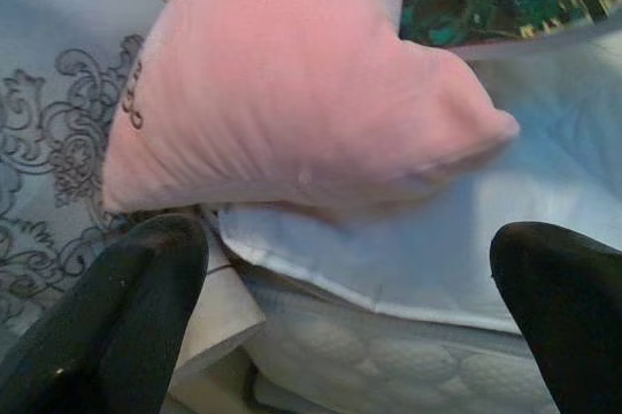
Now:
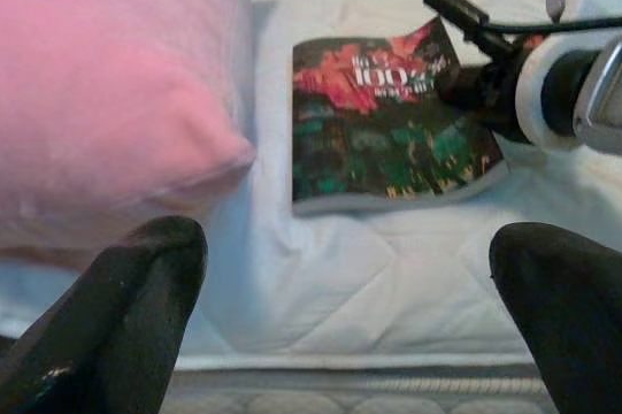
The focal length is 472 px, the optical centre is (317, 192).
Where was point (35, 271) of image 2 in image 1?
[289, 221]
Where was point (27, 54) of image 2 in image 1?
[311, 42]
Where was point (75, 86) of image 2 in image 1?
[352, 70]
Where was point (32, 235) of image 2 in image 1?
[302, 194]
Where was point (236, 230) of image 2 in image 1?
[463, 197]
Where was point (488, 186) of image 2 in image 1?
out of view
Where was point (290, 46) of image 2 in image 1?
hidden
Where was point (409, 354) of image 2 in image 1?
out of view
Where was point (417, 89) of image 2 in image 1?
out of view
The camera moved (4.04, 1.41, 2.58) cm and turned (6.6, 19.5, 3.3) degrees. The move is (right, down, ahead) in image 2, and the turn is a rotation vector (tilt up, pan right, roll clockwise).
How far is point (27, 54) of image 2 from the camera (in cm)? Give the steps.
Same point in image 1: (311, 42)
Lens distortion: small
Corrected for the turn = (311, 42) rotated by (-6.6, -19.5, -3.3) degrees = (138, 98)
Shift in x = 138 - 27 = 111 px
Pixels from centre = 138 - 317 = -179 px
Depth = (focal length * move right - pixels from centre * move ahead) / shift = (472 * 4.04 - (-179) * 2.58) / 111 = (1906.88 - (-461.82)) / 111 = 2368.7 / 111 = 21.3 cm
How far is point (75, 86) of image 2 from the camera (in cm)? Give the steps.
Same point in image 1: (352, 70)
Lens distortion: small
Corrected for the turn = (352, 70) rotated by (-6.6, -19.5, -3.3) degrees = (183, 127)
Shift in x = 183 - 75 = 108 px
Pixels from centre = 183 - 317 = -134 px
Depth = (focal length * move right - pixels from centre * move ahead) / shift = (472 * 4.04 - (-134) * 2.58) / 108 = (1906.88 - (-345.72)) / 108 = 2252.6 / 108 = 20.9 cm
